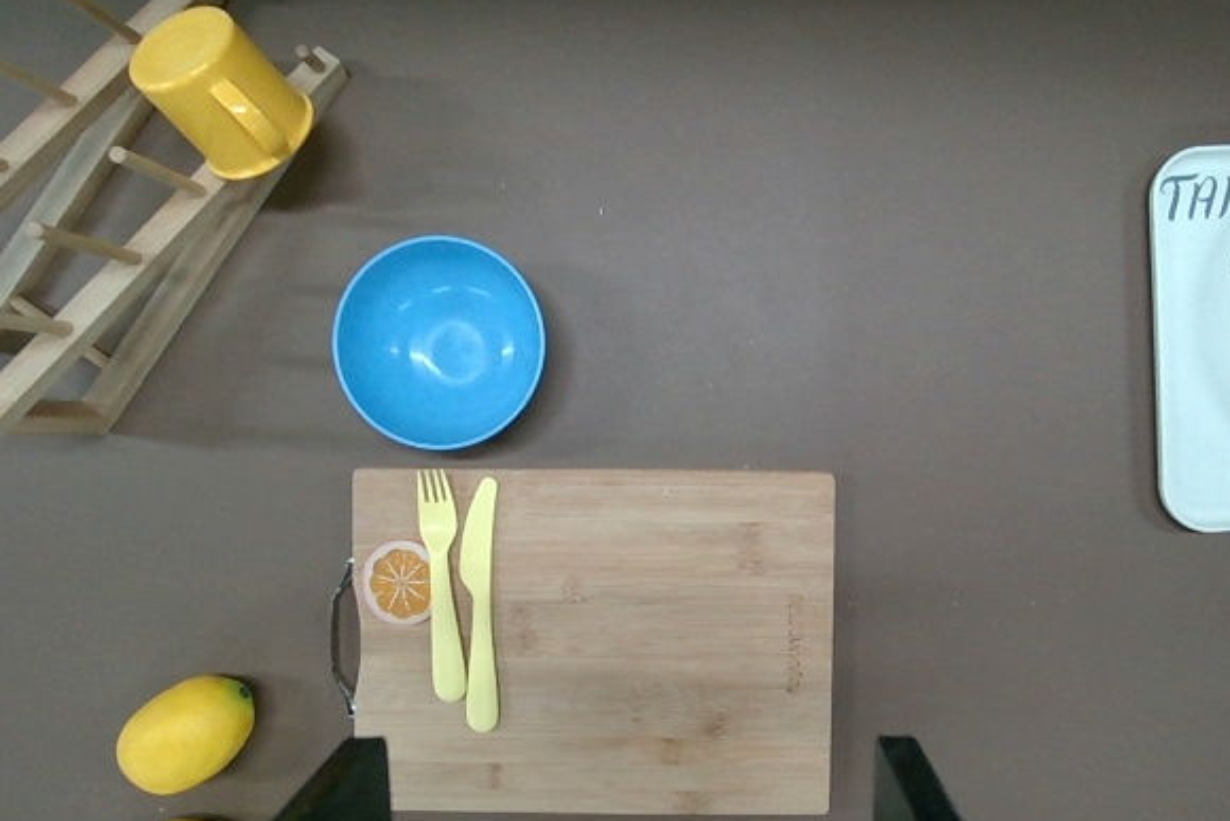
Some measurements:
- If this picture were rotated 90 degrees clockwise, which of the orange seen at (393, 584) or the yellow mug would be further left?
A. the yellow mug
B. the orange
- B
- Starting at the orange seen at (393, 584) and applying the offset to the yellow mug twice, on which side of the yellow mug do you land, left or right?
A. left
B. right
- A
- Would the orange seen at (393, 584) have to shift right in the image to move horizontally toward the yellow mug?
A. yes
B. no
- B
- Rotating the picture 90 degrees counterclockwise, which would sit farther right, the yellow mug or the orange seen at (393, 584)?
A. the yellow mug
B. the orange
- B
